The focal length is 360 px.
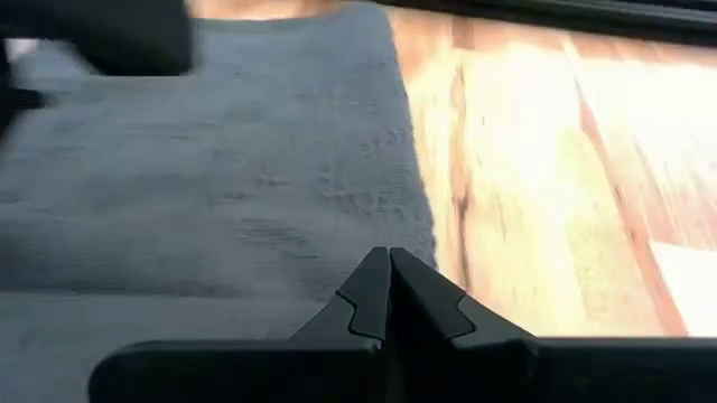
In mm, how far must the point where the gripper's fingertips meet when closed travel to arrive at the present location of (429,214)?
60

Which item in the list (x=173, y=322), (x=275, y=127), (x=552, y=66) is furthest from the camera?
(x=552, y=66)

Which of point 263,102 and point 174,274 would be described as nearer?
point 174,274

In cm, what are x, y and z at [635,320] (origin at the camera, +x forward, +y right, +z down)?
(13.5, 10.5, 4.4)

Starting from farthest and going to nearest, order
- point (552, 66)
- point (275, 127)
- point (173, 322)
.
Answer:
point (552, 66) → point (275, 127) → point (173, 322)

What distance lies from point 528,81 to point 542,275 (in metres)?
0.164

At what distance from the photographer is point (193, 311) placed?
126 millimetres

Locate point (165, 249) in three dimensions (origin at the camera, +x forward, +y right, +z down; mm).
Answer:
(141, -76, 18)

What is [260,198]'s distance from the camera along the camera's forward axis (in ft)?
0.526

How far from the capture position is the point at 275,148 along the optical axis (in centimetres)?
18.1

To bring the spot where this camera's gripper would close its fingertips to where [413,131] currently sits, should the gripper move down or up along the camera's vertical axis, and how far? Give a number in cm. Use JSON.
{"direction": "up", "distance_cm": 5.9}

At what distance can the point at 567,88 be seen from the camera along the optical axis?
25.0 cm

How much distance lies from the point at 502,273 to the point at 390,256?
72mm

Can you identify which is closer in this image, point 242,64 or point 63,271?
point 63,271

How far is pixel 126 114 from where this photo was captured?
0.617 feet

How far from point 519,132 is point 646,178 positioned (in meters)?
0.069

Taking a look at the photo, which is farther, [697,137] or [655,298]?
[697,137]

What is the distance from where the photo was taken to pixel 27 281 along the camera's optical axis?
0.129 metres

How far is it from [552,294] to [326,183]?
0.345 feet

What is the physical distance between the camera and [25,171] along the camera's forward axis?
160mm

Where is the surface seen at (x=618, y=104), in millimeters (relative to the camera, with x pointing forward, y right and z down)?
(241, 175, -66)

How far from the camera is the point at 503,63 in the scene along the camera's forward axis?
0.885 ft

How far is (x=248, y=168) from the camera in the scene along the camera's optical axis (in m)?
0.171

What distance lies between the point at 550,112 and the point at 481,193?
0.097 meters

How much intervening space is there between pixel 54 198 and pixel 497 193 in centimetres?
19.9

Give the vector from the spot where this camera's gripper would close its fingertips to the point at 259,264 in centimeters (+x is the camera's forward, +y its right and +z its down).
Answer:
(3.0, -4.9, 0.5)

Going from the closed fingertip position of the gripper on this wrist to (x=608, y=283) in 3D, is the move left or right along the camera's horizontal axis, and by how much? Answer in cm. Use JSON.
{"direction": "right", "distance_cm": 9.1}
